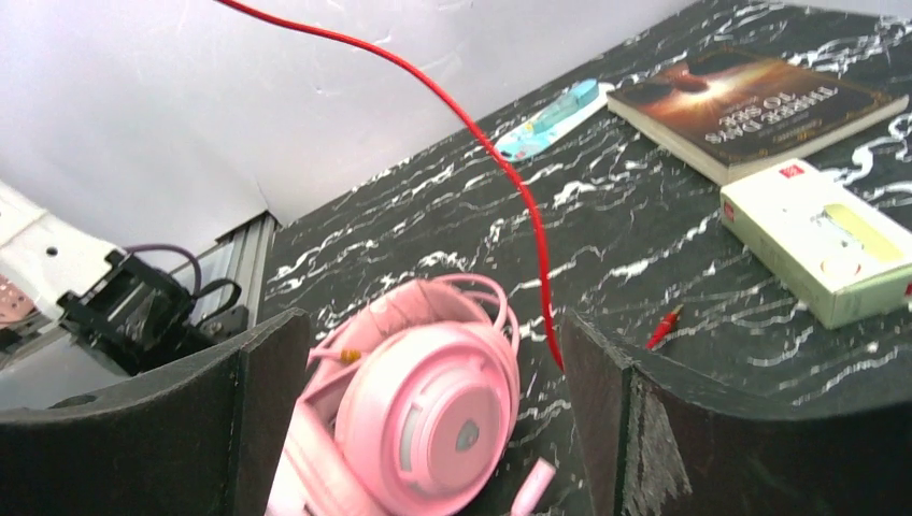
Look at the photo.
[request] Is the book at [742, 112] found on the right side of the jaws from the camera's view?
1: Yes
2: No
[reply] 1
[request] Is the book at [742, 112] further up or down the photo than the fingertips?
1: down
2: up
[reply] 2
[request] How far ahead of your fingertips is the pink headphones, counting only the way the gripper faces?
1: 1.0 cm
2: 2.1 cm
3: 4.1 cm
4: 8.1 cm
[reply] 1
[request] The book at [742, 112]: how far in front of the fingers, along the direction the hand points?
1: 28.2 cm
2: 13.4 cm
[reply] 1
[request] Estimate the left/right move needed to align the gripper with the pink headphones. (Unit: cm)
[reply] left: 1.0 cm
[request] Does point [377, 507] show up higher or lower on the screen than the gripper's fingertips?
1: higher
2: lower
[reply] 2
